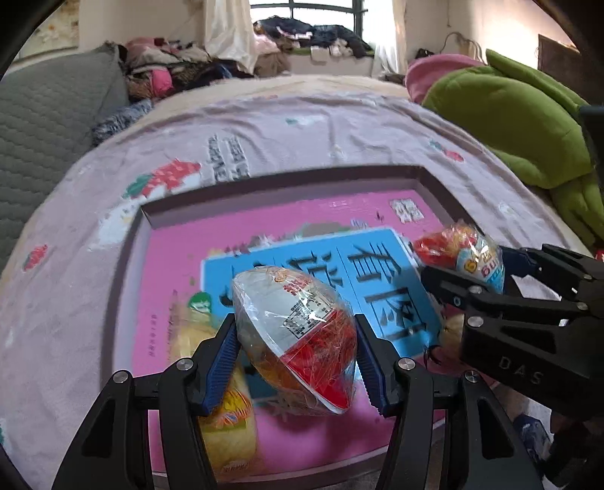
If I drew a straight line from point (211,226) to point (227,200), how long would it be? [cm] 2.9 cm.
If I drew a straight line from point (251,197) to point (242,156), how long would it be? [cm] 11.8 cm.
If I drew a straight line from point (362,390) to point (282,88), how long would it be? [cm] 95.9 cm.
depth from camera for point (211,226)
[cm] 19.9 cm.
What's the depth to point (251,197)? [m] 0.207 m.
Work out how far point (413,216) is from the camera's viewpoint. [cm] 20.6 cm.
